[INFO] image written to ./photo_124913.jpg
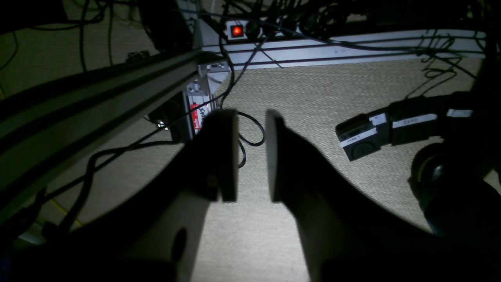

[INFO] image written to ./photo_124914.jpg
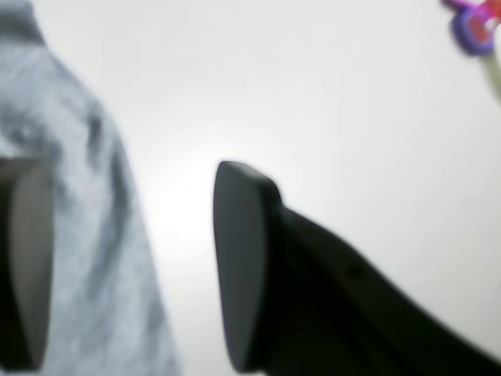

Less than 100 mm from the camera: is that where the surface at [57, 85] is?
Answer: No.
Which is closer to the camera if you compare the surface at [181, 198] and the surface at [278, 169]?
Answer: The surface at [181, 198].
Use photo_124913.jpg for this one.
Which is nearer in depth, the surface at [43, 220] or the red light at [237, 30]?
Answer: The red light at [237, 30].
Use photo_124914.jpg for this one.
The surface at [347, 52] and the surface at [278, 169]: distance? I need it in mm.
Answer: About 168 mm.
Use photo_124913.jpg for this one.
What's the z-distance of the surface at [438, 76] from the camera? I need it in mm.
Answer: About 562 mm.
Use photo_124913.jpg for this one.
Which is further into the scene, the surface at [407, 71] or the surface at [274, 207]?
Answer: The surface at [274, 207].
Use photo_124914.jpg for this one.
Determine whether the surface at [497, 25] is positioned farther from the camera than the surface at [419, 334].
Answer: Yes.
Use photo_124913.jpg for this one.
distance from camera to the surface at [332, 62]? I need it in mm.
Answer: About 523 mm.
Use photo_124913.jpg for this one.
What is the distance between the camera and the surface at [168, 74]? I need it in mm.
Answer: About 348 mm.
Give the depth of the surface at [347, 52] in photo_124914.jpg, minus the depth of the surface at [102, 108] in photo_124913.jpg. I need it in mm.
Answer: 271 mm.
